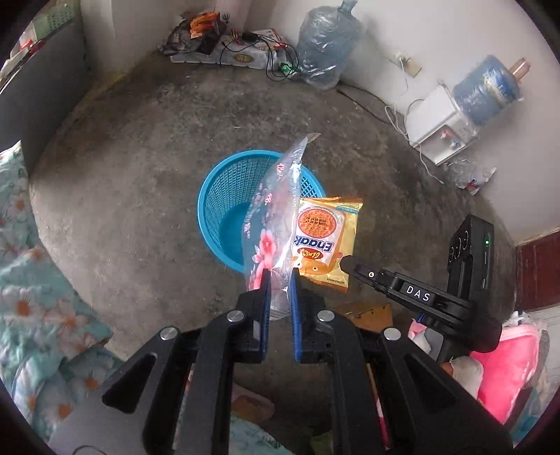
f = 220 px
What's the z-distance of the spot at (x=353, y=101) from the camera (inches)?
36.5 in
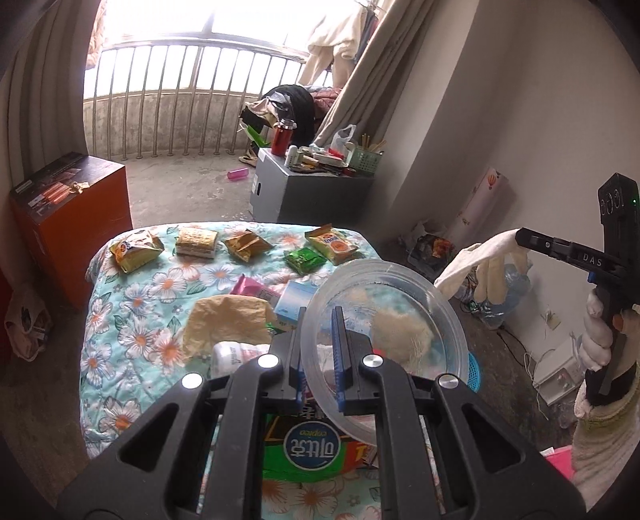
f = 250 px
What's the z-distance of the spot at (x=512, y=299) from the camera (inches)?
46.3 in
